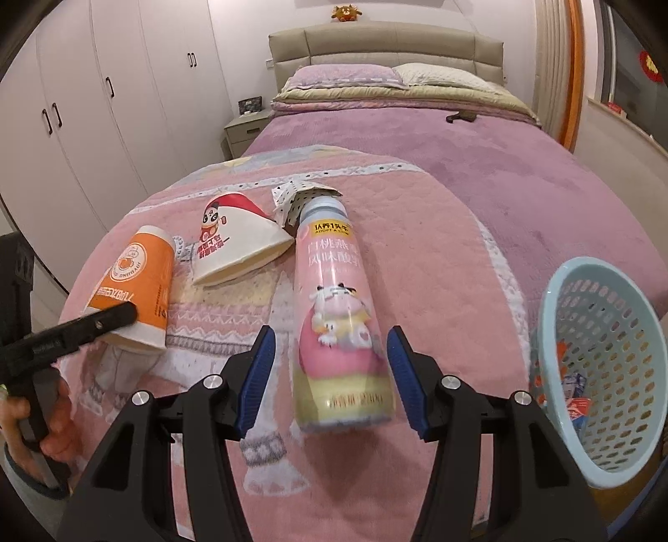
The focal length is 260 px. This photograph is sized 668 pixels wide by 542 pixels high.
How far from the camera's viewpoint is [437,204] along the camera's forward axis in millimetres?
244

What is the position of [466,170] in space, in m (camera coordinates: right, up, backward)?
(0.402, 0.308, -0.665)

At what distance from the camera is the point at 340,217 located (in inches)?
7.40

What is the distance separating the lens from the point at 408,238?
21.9 centimetres

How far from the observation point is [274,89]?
1.81m

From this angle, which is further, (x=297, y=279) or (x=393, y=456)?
(x=297, y=279)

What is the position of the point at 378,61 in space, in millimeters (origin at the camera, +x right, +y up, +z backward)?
(332, 1535, -1398)

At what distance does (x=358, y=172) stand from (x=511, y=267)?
1.170 ft

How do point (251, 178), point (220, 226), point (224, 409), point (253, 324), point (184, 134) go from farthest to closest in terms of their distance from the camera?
1. point (184, 134)
2. point (251, 178)
3. point (220, 226)
4. point (253, 324)
5. point (224, 409)

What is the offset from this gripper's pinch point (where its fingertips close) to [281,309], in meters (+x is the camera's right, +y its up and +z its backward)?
(-0.041, 0.008, -0.062)

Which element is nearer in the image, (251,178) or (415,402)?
(415,402)

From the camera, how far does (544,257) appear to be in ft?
1.37

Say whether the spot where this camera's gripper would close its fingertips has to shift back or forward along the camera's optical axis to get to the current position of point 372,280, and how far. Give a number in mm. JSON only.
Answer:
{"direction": "forward", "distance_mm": 68}

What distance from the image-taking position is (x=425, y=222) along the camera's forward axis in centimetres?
22.9

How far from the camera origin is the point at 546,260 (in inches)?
16.17

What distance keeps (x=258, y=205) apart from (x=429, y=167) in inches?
23.33

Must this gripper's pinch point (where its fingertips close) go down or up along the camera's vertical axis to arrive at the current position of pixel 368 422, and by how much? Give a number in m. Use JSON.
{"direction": "down", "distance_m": 0.028}

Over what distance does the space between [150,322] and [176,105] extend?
5.720 ft

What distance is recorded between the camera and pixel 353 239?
0.18 metres

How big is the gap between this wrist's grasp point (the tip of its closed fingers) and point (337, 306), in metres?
0.02

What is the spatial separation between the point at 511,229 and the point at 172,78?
192.5 centimetres

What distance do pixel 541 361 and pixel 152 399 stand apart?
0.24 meters

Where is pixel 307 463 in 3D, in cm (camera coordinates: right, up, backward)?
(-1.5, -11.2, -11.9)

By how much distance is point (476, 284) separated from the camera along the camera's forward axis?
180mm

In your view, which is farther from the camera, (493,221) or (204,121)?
(204,121)

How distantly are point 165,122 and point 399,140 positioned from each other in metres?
1.35

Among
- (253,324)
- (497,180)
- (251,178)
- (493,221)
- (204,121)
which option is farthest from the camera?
(204,121)
